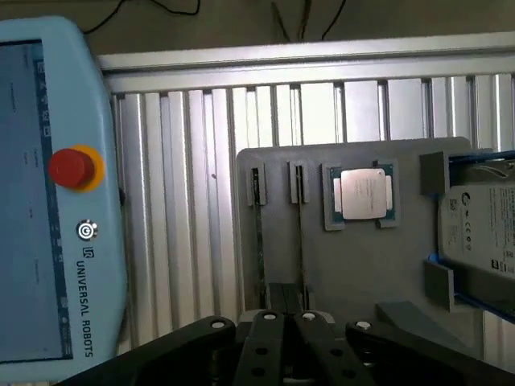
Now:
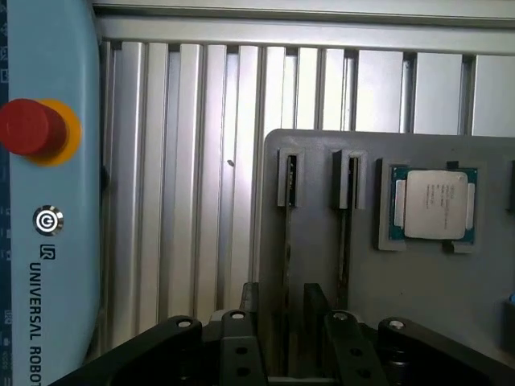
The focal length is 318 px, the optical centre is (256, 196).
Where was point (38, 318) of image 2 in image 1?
[85, 300]
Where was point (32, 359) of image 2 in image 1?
[84, 329]
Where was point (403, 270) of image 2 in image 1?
[347, 244]
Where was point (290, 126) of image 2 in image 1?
[255, 144]
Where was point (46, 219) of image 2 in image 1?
[85, 230]
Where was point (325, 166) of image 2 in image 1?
[282, 172]
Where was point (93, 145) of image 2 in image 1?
[113, 174]
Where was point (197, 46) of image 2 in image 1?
[180, 92]
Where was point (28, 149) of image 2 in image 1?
[72, 182]
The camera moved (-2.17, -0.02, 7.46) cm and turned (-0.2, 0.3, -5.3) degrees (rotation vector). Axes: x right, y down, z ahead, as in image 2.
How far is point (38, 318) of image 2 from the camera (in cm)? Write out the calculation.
Same point in image 1: (85, 300)
Lens distortion: small
Corrected for the turn = (85, 300) rotated by (0.2, -0.3, 5.3) degrees = (74, 283)
Disparity in x = 74 - 38 = 36 px
Pixels from centre = 74 - 256 = -182 px
Depth = (focal length · move right - pixels from centre · move ahead) / disparity = (318 · (-2.17) - (-182) · 7.46) / 36 = (-690.06 - (-1357.72)) / 36 = 667.66 / 36 = 18.5 cm
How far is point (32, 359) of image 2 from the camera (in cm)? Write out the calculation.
Same point in image 1: (84, 329)
Lens distortion: small
Corrected for the turn = (84, 329) rotated by (0.2, -0.3, 5.3) degrees = (71, 312)
Disparity in y = 312 - 359 = -47 px
Pixels from centre = 312 - 196 = 116 px
Depth = (focal length · move down - pixels from centre · move ahead) / disparity = (318 · (-0.02) - 116 · 7.46) / (-47) = (-6.36 - 865.36) / (-47) = -871.72 / (-47) = 18.5 cm
